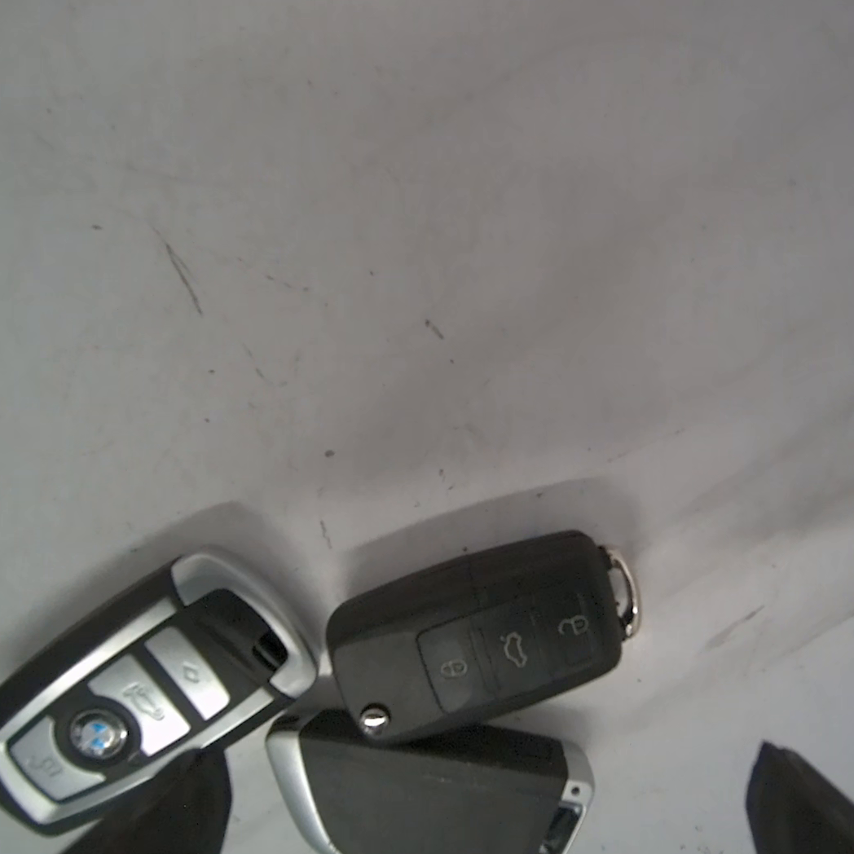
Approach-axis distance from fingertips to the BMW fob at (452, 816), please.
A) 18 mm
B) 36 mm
A
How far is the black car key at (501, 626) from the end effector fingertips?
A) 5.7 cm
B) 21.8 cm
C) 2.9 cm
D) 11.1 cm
C
